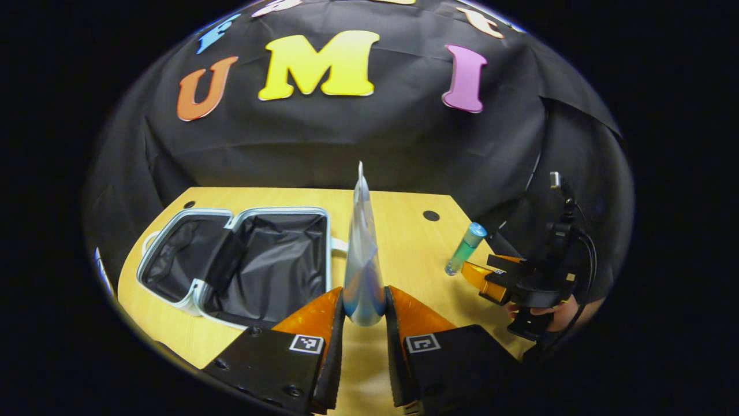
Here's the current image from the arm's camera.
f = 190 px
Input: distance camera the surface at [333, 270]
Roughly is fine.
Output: 33 cm
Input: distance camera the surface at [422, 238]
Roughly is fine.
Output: 43 cm
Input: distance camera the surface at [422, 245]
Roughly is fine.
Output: 42 cm
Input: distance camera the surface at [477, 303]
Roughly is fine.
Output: 28 cm
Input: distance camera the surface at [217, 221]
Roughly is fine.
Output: 33 cm
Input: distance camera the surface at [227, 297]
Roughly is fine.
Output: 22 cm
